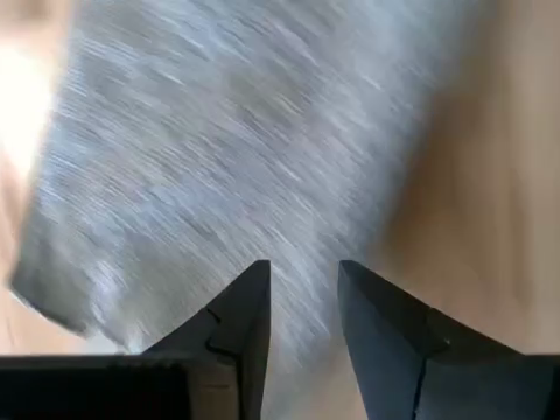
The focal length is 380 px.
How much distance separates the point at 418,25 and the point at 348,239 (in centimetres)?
7.5

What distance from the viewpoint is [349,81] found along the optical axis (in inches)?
5.11

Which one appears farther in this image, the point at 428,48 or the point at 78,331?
the point at 78,331

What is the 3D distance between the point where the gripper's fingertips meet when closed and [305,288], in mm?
39

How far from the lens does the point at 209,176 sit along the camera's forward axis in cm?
15.4

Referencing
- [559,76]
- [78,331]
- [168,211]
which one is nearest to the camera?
[559,76]

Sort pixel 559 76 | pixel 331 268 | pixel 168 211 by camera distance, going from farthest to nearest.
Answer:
pixel 168 211 > pixel 331 268 > pixel 559 76

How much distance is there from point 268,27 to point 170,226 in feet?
0.297

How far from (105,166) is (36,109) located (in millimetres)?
45

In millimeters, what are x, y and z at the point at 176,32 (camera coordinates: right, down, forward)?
(-40, -70, 147)

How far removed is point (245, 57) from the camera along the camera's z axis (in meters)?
0.140

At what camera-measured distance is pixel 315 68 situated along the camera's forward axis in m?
0.133

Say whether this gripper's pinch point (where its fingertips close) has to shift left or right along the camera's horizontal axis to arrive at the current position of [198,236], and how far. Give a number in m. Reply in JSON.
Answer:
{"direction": "left", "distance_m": 0.044}

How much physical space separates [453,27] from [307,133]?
5.6cm

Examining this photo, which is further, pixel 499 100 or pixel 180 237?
pixel 180 237

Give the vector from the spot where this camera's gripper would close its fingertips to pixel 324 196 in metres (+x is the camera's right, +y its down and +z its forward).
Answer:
(0.007, -0.025, 0.029)

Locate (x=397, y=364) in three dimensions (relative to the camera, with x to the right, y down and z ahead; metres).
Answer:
(0.021, 0.028, 0.069)

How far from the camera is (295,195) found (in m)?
0.142

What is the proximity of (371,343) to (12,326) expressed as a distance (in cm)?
21.4

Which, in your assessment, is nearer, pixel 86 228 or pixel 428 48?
pixel 428 48

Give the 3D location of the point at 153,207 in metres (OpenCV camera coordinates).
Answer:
(-0.056, -0.001, 0.167)

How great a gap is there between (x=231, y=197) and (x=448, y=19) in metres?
0.097

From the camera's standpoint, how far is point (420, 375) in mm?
60

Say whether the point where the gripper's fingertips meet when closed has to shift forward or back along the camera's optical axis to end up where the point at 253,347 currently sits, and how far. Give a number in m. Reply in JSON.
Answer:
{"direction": "back", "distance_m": 0.041}

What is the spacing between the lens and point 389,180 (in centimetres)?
13.1

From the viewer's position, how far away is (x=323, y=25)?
12.9 centimetres

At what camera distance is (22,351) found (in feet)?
0.680
